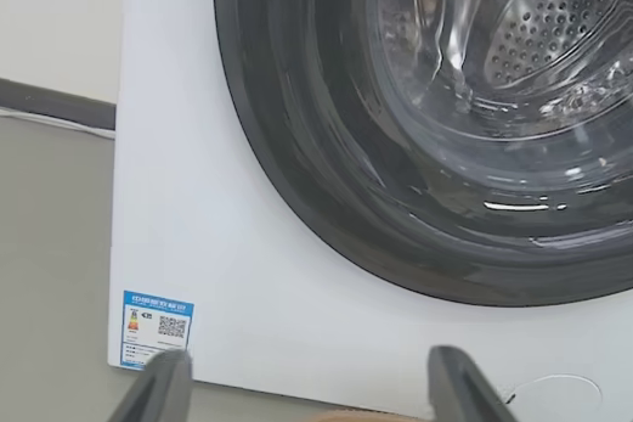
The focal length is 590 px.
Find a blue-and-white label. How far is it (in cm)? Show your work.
Location: (156, 318)
Opposite edges: (123, 328), (188, 338)
Size in pixels = √((188 − 123)² + (338 − 328)²) = 66 px
True size ≈ 6.6 cm
Depth = focal length × true size ÷ size in pixels = 590 × 6.6 ÷ 66 = 59.0 cm
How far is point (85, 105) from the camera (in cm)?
101.2
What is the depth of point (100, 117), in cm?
101.4
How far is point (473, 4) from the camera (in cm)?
42.4
